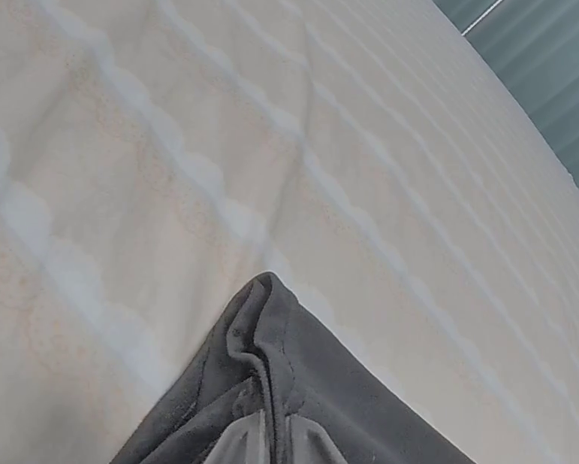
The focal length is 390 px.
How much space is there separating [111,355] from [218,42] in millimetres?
203

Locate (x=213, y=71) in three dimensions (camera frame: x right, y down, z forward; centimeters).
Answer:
(-4.5, -9.5, 21.8)

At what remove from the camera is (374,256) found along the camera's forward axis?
0.23 m

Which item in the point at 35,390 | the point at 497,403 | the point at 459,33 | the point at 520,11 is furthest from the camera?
the point at 520,11

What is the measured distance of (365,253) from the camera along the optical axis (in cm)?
22.1

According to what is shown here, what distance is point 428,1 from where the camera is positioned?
1044mm

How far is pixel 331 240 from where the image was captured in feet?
0.68

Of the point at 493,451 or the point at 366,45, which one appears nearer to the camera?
the point at 493,451

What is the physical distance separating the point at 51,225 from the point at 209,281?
0.208 ft

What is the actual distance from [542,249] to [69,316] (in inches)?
20.65

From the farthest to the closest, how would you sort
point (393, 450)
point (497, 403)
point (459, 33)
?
point (459, 33) > point (497, 403) > point (393, 450)

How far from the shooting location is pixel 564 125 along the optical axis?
4.229 feet

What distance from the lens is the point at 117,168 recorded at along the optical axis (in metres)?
0.15

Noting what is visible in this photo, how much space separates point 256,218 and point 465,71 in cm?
75.6

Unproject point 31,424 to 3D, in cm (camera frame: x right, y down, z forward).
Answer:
(-7.5, 5.7, 9.4)

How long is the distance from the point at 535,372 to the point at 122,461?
12.76 inches

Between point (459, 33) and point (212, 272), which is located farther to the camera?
point (459, 33)

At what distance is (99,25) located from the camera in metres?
0.18

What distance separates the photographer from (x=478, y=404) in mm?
221

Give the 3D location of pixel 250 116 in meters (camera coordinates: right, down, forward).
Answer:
(-0.022, -0.066, 0.218)

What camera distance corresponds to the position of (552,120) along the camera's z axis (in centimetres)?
130.6

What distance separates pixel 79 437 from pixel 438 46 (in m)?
0.82

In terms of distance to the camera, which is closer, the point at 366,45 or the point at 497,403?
the point at 497,403
